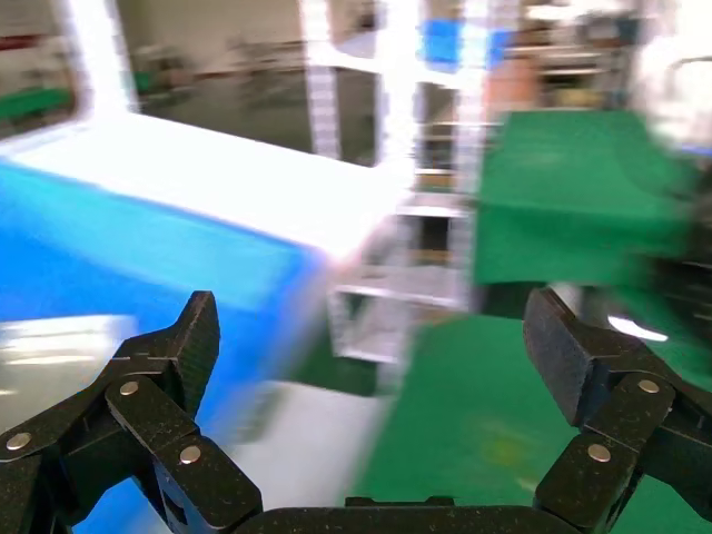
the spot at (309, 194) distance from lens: 60 centimeters.
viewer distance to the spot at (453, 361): 73 centimeters.
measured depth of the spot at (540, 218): 130 centimeters.
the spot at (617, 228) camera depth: 126 centimeters.
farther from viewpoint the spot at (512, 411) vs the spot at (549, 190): The spot at (549, 190).
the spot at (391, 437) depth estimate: 61 centimeters.
